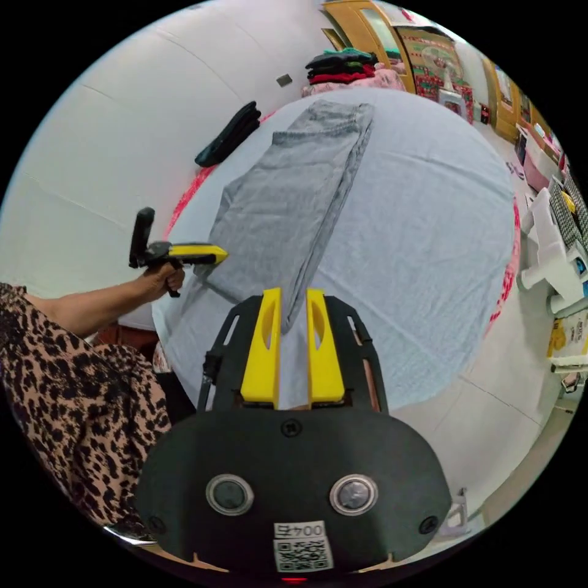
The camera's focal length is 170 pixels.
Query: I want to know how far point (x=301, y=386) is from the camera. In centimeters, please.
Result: About 25.1 cm.
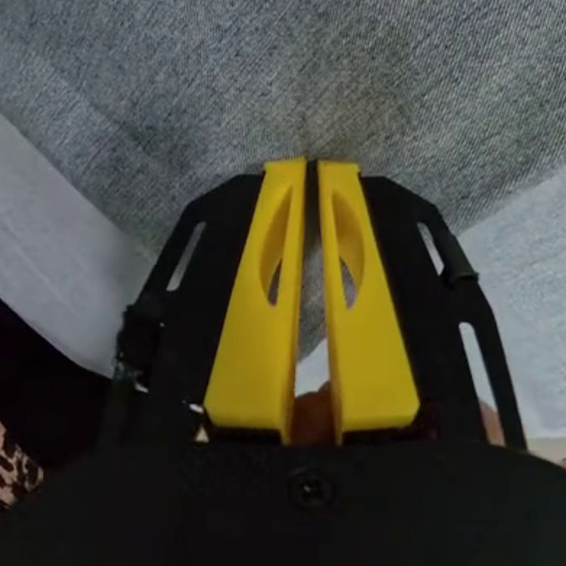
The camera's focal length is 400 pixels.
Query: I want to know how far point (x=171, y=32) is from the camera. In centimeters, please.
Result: About 14.0 cm.
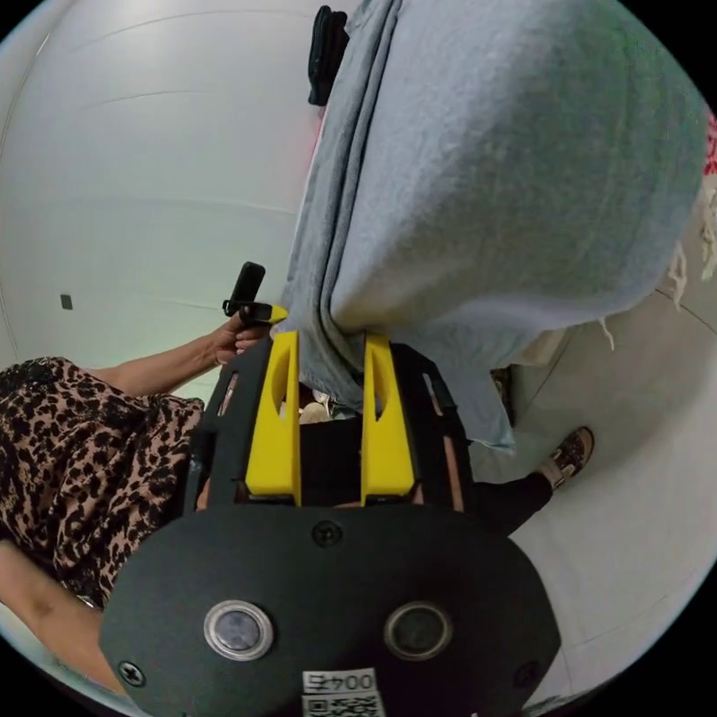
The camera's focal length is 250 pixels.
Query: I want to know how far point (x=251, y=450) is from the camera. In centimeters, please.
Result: About 6.7 cm.
